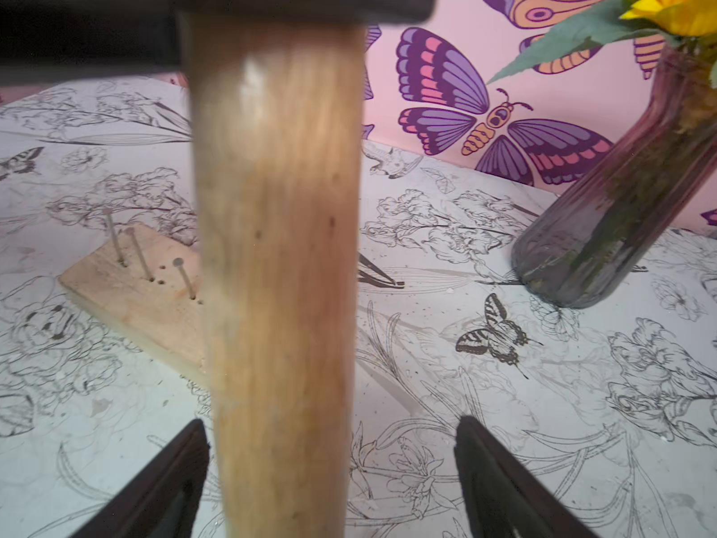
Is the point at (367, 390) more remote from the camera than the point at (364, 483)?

Yes

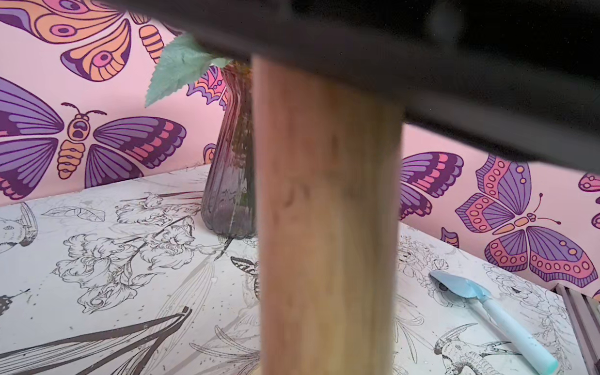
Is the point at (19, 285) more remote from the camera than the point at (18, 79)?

No

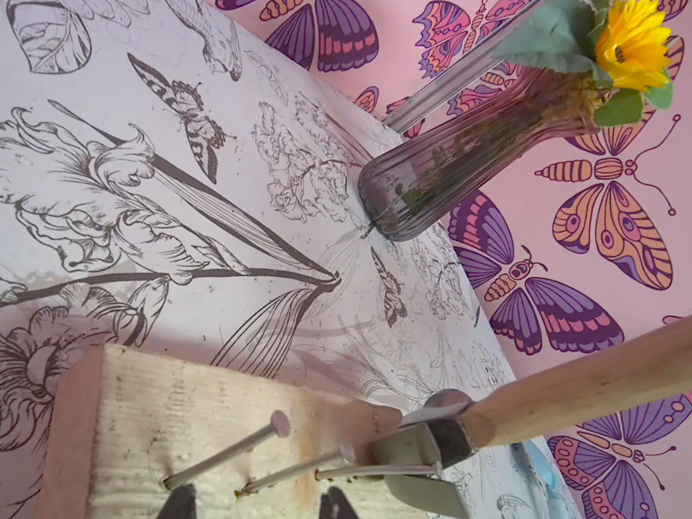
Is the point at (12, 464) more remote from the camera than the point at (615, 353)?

No

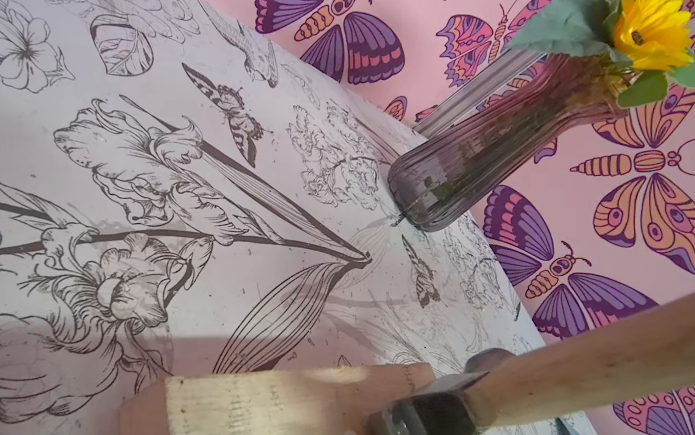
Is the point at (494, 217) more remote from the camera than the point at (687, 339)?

Yes

